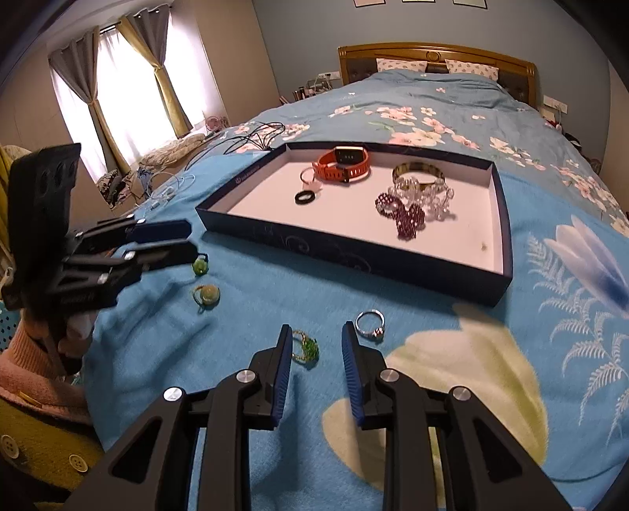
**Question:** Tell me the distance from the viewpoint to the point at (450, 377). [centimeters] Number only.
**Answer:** 11.1

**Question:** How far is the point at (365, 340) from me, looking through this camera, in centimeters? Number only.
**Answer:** 14.0

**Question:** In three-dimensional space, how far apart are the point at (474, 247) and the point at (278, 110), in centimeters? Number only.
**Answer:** 133.7

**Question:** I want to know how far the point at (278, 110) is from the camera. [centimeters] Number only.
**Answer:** 111.6

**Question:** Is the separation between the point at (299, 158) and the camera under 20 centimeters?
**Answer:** No

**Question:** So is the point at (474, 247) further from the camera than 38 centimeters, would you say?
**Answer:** No

